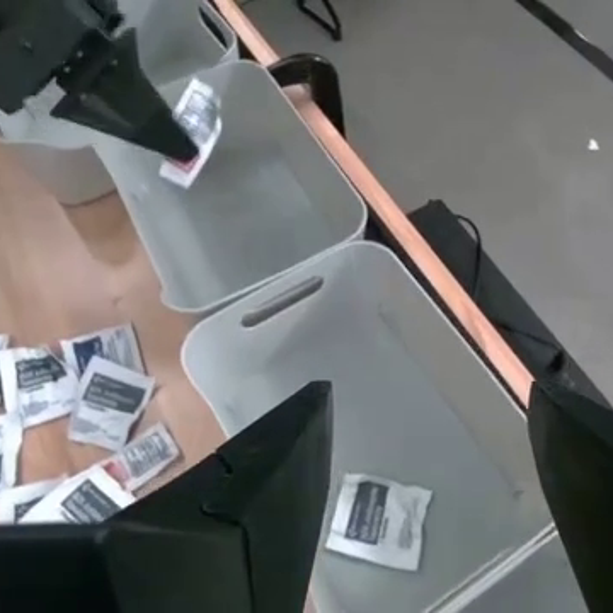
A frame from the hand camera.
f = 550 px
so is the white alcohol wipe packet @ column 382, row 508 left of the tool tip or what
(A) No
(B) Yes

B

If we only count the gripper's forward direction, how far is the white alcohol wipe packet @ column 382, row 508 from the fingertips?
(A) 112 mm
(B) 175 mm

B

